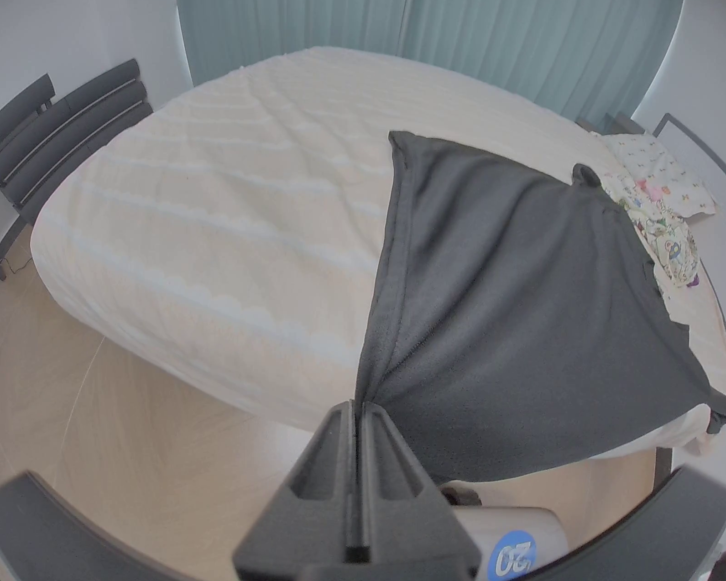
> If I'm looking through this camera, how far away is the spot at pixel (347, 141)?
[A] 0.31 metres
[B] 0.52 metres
A
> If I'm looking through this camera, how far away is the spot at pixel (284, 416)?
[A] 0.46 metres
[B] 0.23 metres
B
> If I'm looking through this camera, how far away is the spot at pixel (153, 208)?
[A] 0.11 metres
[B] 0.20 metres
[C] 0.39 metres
B
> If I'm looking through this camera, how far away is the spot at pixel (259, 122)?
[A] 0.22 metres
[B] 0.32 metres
B
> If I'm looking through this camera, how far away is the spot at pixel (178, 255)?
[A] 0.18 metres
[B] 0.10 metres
A
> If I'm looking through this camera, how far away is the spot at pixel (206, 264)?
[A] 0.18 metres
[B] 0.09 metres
A
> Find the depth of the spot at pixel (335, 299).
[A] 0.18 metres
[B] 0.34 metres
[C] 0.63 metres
A
